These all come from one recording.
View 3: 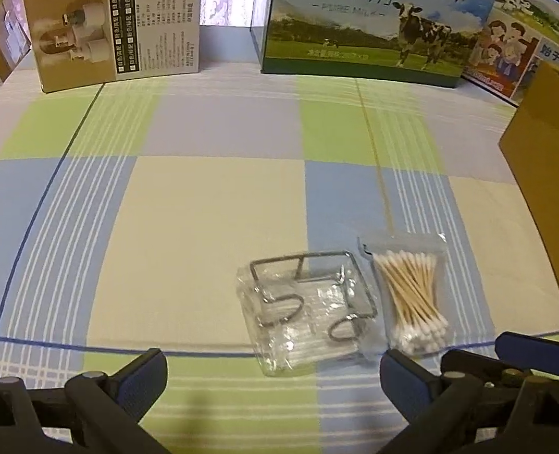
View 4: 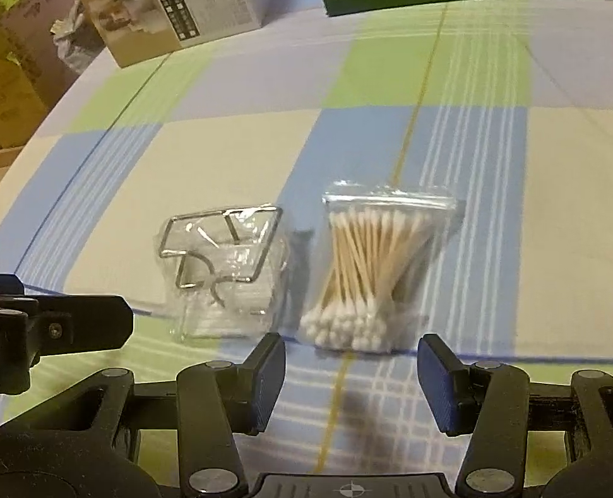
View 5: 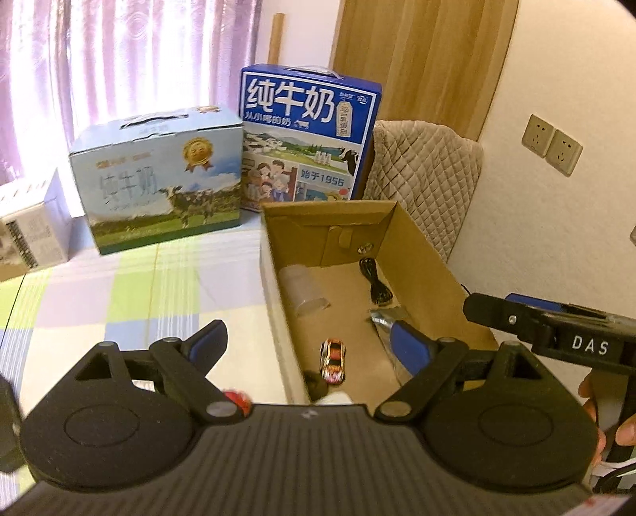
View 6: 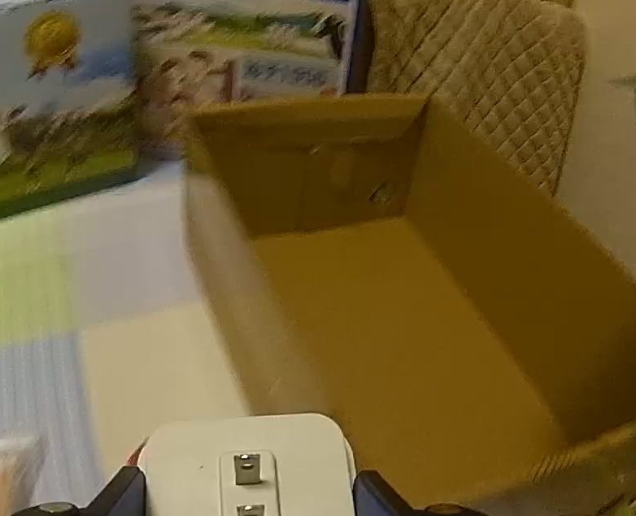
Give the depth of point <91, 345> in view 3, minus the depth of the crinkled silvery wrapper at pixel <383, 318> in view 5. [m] -0.17
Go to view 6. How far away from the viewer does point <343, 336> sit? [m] 0.44
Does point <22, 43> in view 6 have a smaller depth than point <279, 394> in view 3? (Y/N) N.
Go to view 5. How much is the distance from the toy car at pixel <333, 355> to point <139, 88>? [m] 1.32
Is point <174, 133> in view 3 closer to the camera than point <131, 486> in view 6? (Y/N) N.
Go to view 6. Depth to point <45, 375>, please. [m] 0.38
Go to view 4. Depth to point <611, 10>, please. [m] 0.31
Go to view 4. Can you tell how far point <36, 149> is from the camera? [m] 0.45
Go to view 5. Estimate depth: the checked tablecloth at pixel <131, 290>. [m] 0.40
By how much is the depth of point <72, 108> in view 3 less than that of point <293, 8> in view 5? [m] 0.24
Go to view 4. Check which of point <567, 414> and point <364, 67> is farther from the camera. point <364, 67>
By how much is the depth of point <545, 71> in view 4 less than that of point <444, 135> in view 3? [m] 0.11
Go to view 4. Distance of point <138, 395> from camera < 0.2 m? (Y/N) Y.
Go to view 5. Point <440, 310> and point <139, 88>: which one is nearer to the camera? point <440, 310>
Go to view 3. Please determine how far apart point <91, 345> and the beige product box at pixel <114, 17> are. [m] 0.31
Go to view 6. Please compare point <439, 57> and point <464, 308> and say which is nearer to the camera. point <464, 308>
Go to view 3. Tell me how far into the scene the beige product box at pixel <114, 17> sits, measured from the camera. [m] 0.32
